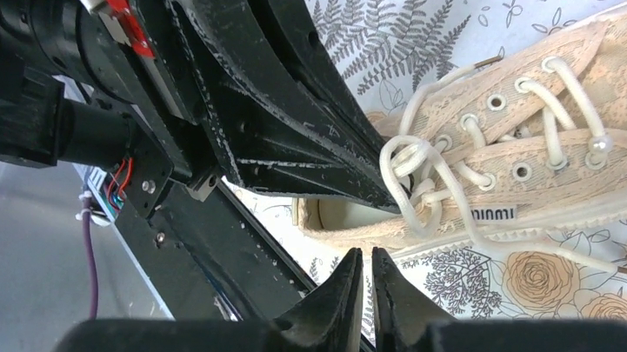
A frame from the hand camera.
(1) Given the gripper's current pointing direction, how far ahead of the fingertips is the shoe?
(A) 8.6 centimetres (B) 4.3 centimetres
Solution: B
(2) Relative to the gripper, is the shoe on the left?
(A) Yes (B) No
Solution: B
